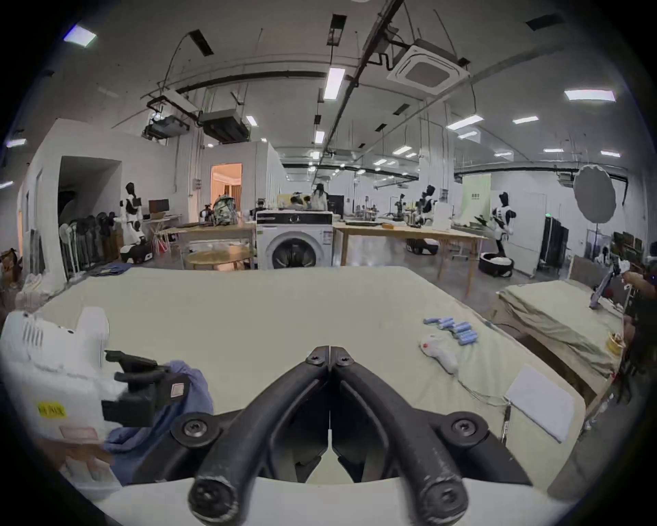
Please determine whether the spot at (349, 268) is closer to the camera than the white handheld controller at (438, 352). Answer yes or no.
No
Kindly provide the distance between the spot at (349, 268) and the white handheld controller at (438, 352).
~69.6 centimetres
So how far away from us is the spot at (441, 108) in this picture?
~455.8 centimetres
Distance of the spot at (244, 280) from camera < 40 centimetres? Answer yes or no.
No
